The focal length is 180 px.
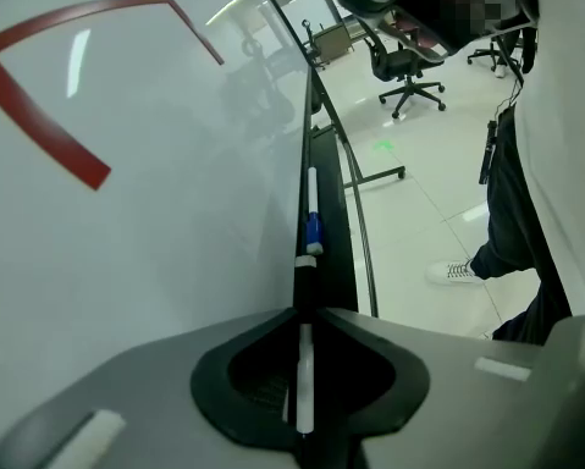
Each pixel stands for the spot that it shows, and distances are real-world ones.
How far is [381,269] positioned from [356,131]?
136.1 centimetres

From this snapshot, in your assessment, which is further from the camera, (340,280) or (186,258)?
(340,280)

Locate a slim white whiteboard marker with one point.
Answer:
(303, 380)

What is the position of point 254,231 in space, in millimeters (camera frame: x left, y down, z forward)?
(25, -2, 119)

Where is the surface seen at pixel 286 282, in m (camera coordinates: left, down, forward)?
(0.005, 0.036, 0.137)

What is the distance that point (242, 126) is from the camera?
12.9 cm

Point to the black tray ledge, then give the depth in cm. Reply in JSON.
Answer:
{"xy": [335, 187], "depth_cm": 18.5}

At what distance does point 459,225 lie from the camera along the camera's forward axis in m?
0.77

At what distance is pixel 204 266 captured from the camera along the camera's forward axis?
0.08 metres

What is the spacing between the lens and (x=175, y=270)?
0.228ft

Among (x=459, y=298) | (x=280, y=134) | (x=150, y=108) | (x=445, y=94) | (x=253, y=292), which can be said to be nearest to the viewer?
(x=150, y=108)

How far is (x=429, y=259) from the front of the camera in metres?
0.80

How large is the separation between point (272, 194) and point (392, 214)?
1.07 meters

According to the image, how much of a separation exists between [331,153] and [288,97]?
131 millimetres

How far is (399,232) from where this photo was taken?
0.94 m

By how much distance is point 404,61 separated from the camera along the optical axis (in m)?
1.06

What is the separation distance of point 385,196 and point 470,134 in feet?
3.11

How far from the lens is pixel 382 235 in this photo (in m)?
0.99

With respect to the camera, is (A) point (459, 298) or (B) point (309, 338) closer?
(B) point (309, 338)
